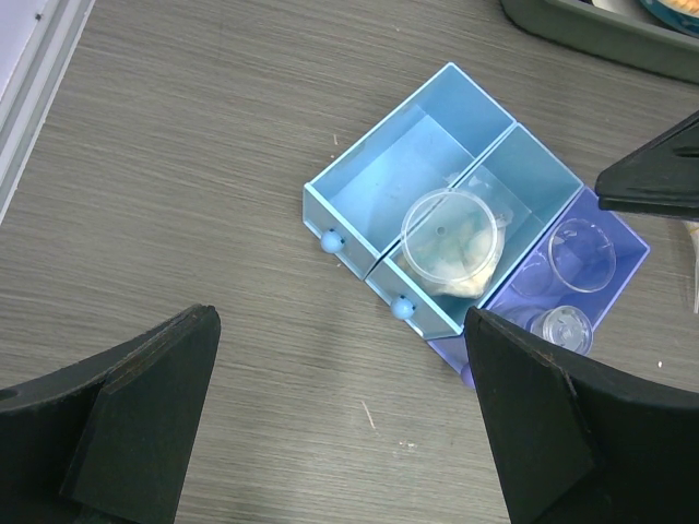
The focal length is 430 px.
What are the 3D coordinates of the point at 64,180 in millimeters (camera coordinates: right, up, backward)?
(-234, 69, -348)

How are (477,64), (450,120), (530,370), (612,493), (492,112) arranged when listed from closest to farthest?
(612,493) → (530,370) → (492,112) → (450,120) → (477,64)

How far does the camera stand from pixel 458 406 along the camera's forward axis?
35.7cm

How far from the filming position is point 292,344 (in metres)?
0.347

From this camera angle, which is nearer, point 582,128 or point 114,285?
point 114,285

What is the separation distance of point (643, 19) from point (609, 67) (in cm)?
4.9

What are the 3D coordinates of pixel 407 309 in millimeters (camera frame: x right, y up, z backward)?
(43, -34, -323)

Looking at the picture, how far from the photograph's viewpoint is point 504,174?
15.55 inches

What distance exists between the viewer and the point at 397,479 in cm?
33.6

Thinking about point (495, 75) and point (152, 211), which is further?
point (495, 75)

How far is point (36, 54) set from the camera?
1.295ft

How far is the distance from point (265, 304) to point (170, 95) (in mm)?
206

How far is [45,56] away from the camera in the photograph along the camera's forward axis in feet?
1.270

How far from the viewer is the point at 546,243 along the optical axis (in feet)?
1.091

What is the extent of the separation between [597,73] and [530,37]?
8.4 cm

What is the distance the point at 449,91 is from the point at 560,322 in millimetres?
212

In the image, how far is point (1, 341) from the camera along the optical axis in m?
0.315
